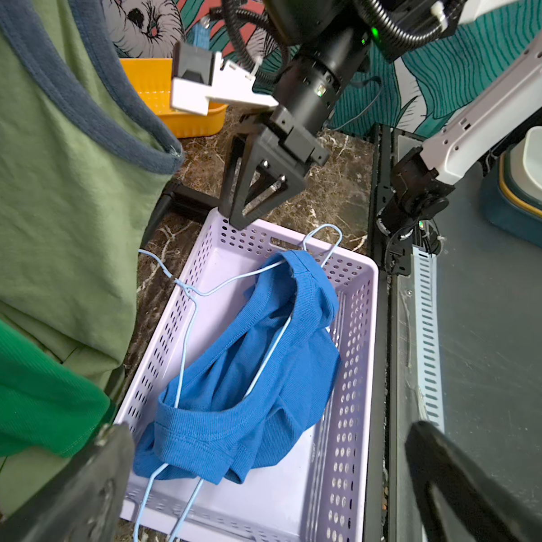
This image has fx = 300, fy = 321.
Going 30 centimetres along the direction the fingers point: short of the lilac perforated plastic basket at pixel (299, 499) still? Answer yes or no.
No

Do you need to move left to be aligned with the lilac perforated plastic basket at pixel (299, 499)? Answer yes or no.
No

